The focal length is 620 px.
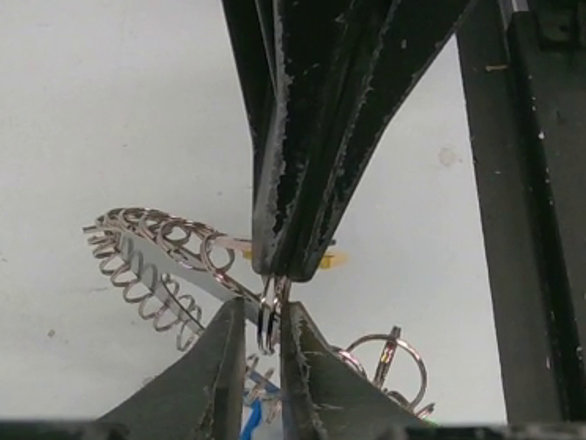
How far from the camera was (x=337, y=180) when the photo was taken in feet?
0.377

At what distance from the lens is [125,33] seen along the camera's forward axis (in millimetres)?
433

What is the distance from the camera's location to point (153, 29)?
43.4 centimetres

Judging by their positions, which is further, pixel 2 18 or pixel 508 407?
pixel 2 18

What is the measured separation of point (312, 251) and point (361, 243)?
24.1 cm

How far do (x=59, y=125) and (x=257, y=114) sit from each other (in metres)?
0.306

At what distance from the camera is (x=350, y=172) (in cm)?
11.3

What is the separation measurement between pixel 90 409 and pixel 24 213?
131mm

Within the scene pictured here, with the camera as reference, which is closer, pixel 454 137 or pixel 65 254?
pixel 65 254

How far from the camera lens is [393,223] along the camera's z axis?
0.367 meters

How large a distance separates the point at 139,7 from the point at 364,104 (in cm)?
38.2

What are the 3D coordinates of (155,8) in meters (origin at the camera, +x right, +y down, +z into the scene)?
(-0.099, -0.151, 0.441)

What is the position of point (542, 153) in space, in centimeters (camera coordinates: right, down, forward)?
(15.2, -4.0, 38.2)

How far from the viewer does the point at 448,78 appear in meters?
0.410

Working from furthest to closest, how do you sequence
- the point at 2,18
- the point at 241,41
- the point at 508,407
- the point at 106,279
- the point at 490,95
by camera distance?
the point at 2,18 → the point at 490,95 → the point at 106,279 → the point at 508,407 → the point at 241,41

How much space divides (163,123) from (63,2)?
0.136 meters

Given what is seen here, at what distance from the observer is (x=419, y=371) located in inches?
13.01

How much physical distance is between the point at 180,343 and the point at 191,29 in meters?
0.223

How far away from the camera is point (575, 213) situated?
0.364 m

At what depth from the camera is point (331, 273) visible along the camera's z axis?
0.355 metres

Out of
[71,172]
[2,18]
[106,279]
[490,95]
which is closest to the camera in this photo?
[106,279]

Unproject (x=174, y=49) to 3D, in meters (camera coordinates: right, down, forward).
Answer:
(-0.082, -0.117, 0.426)

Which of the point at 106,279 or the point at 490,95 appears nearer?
the point at 106,279
